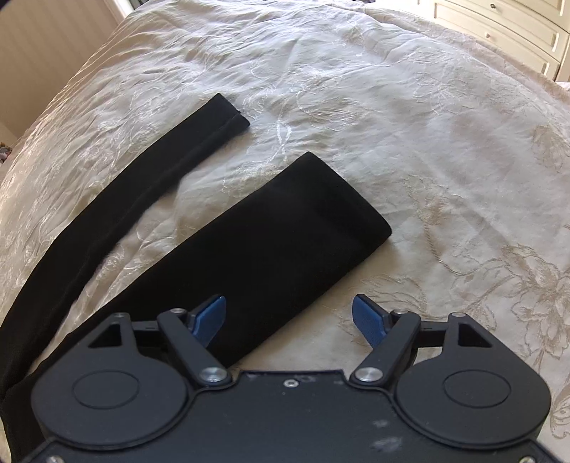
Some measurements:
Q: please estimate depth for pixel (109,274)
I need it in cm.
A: 22.5 centimeters
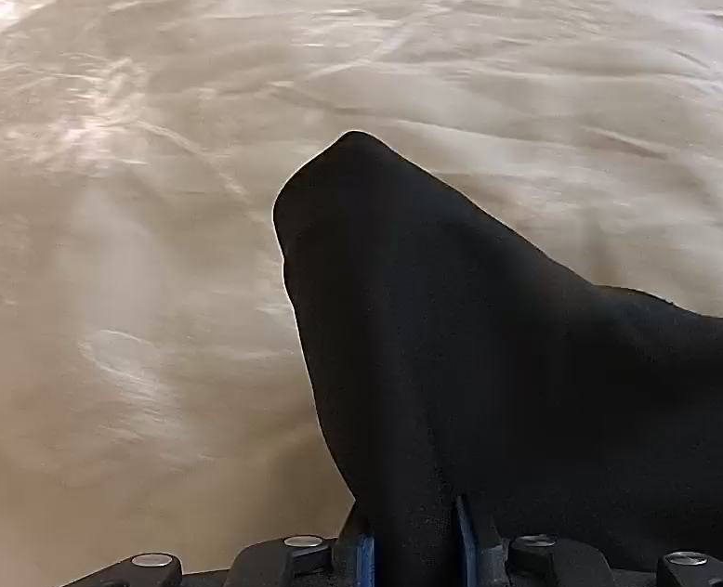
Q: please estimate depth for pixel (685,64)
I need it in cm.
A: 30.5 centimeters
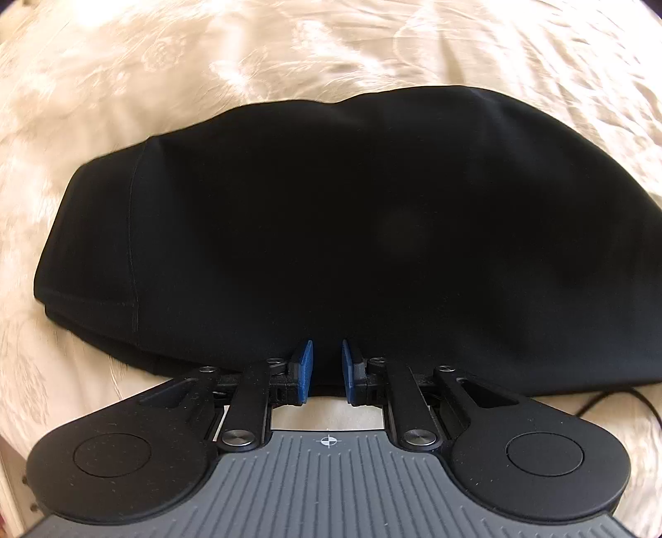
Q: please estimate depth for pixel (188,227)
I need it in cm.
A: 14.7 centimeters
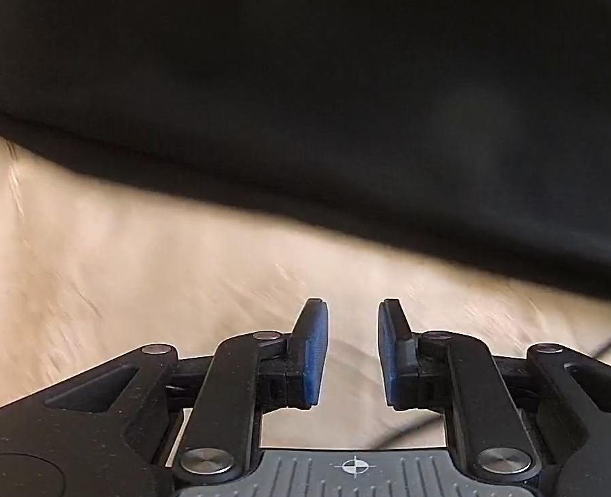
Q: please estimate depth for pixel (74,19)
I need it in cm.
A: 21.2 centimeters
